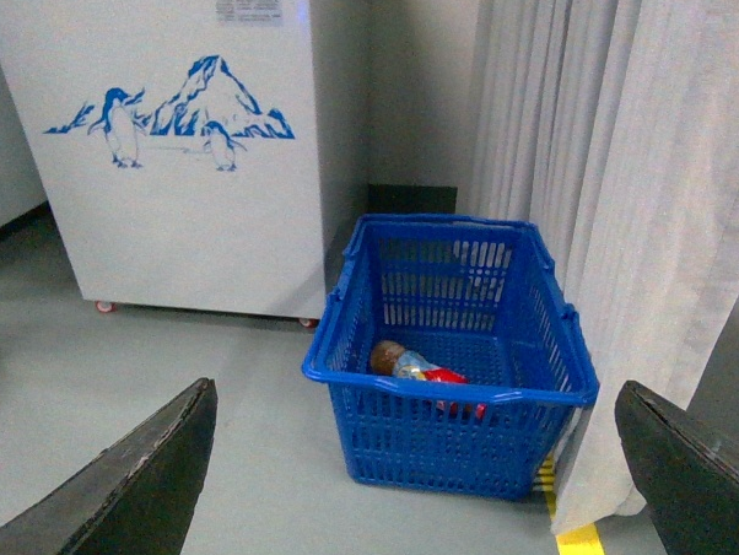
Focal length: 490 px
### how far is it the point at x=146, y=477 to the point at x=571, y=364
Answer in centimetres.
~55.6 cm.

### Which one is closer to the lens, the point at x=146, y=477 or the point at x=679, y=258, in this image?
The point at x=146, y=477.

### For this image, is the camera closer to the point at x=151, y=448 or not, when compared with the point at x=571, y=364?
Yes.

